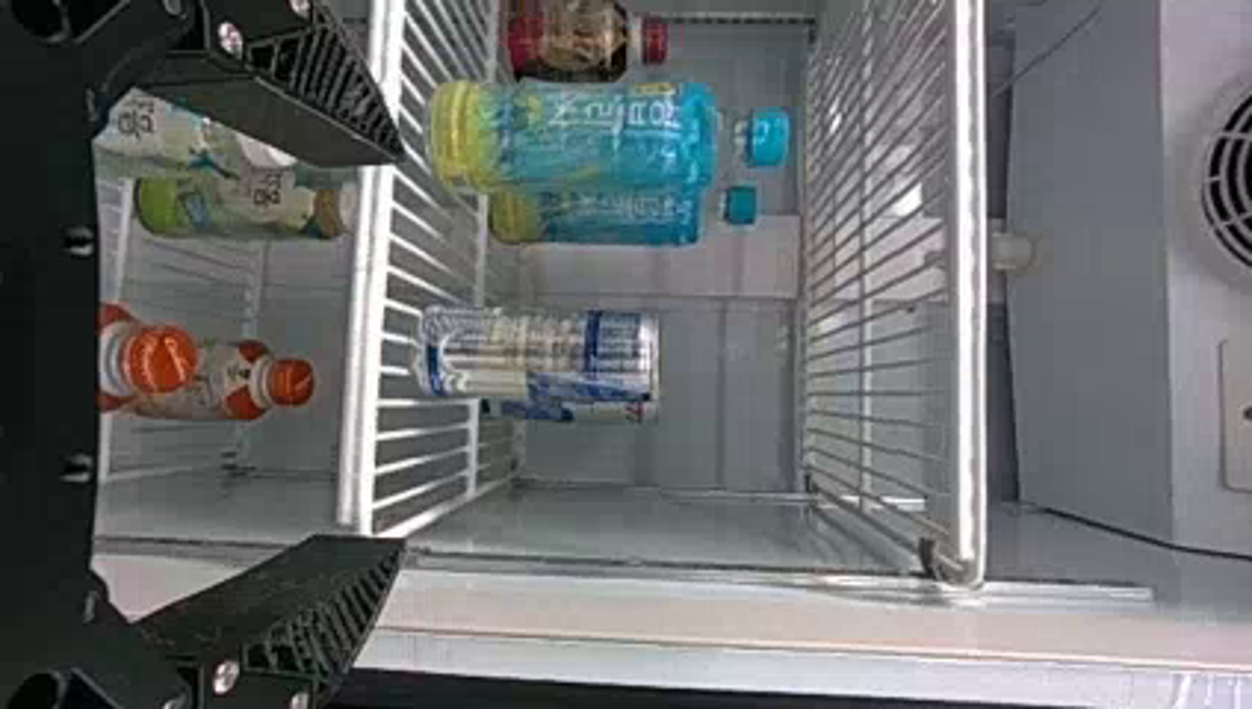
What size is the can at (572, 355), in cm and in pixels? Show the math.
Physical span ≈ 13.1 cm
Endpoints: (417, 352), (657, 358)
Apparent span = sqrt((657 - 417)^2 + (358 - 352)^2) = 240 px
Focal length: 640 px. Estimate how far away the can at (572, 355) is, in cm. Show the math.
Depth = focal length * physical span / apparent span = 640 * 13.1 / 240 = 34.9 cm
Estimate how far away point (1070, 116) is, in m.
0.532
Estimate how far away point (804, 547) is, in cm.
39.3
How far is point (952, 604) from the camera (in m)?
0.296
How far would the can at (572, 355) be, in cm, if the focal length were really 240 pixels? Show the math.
Depth = focal length * physical span / apparent span = 240 * 13.1 / 240 = 13.1 cm
